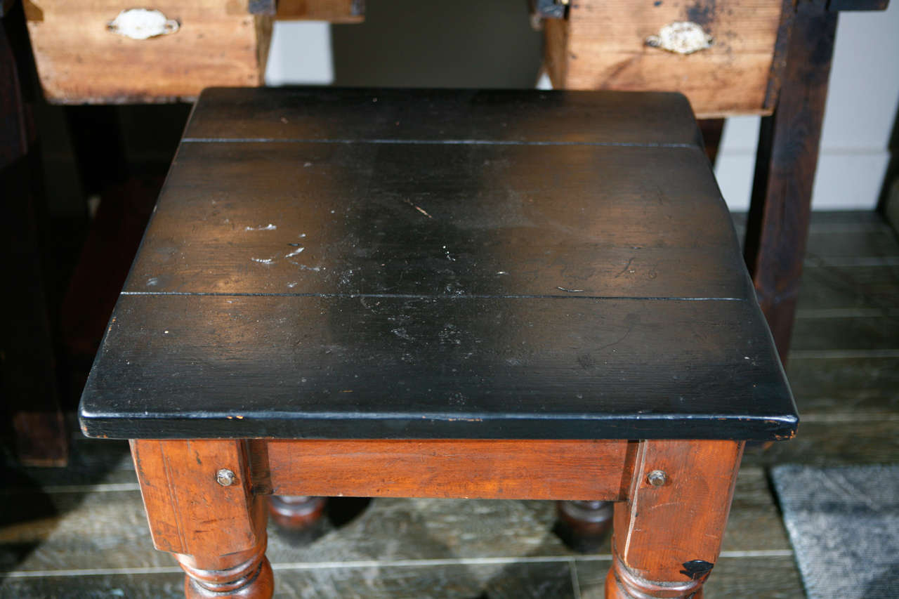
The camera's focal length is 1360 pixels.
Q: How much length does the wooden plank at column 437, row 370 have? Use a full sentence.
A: In the real world, the longest dimension of the wooden plank at column 437, row 370 is about 39.0 centimeters.
